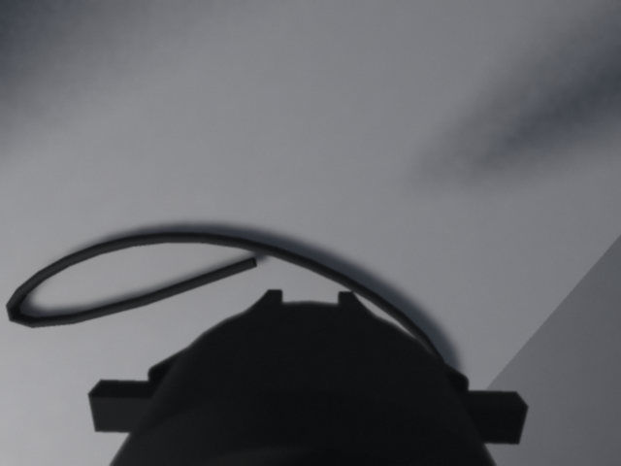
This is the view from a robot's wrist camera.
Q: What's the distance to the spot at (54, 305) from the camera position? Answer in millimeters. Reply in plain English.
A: Looking through the camera, the spot at (54, 305) is about 198 millimeters away.
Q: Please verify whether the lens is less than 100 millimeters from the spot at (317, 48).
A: no
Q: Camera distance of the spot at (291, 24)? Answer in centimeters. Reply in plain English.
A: The spot at (291, 24) has a depth from the camera of 16.4 centimeters.
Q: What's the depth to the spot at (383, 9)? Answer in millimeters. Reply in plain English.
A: The spot at (383, 9) sits 162 millimeters from the camera.
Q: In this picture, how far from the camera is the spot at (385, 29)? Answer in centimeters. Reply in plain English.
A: The depth of the spot at (385, 29) is 16.4 centimeters.
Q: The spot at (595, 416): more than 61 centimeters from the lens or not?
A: yes
